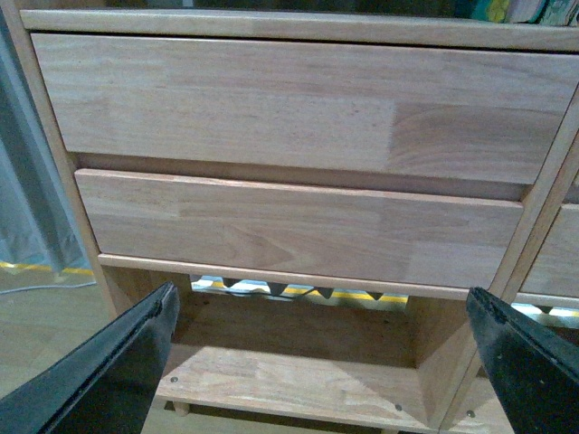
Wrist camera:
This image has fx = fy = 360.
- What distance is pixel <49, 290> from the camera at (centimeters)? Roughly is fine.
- Estimated at 109 cm.
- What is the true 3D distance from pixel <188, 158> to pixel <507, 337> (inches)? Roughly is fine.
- About 15 in, straight-line.
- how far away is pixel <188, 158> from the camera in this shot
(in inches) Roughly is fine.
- It's 17 in away.
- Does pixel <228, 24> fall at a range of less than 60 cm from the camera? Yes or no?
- Yes.
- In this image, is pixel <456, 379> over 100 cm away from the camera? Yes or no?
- No.
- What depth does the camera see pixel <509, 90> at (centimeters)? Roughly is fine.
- Maybe 34 cm.
